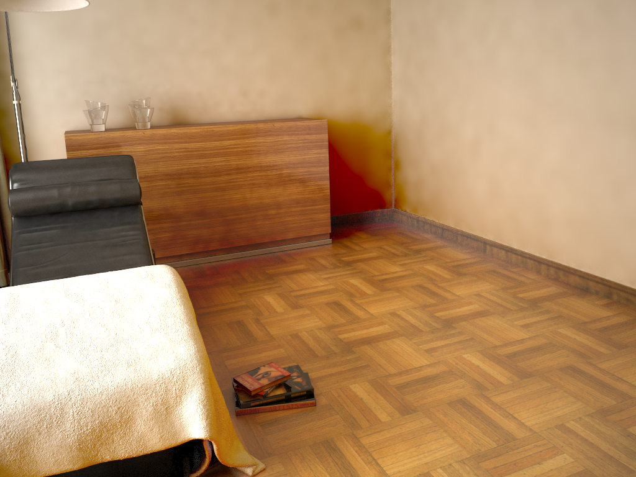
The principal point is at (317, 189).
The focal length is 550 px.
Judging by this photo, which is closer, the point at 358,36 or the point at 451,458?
the point at 451,458

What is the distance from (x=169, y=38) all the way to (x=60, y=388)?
2827 mm

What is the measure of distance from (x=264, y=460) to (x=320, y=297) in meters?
1.33

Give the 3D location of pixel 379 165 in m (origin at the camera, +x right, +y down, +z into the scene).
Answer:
(0.51, -0.20, 4.54)

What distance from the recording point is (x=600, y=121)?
8.96 feet

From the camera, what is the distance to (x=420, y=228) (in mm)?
4310

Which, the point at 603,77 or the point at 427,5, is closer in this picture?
the point at 603,77

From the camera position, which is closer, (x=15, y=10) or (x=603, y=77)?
(x=15, y=10)

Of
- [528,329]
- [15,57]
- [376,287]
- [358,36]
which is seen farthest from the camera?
[358,36]

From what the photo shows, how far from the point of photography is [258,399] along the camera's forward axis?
75.1 inches

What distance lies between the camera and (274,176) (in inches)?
147

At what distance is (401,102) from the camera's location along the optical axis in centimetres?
438

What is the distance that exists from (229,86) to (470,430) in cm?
289

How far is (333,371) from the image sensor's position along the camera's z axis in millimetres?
2166

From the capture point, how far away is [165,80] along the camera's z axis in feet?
12.4

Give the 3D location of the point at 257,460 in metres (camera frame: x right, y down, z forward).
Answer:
(-0.18, 0.81, 1.64)

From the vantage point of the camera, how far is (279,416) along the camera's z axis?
1874mm

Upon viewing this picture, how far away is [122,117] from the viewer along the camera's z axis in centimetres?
370

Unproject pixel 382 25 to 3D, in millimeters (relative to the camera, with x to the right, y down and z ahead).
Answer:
(517, -1302, 4371)

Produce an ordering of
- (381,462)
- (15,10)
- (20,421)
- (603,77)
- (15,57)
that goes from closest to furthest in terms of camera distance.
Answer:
(20,421) → (381,462) → (15,10) → (603,77) → (15,57)

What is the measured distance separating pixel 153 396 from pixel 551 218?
95.6 inches

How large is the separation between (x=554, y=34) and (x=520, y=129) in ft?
1.86

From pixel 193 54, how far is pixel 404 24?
162cm
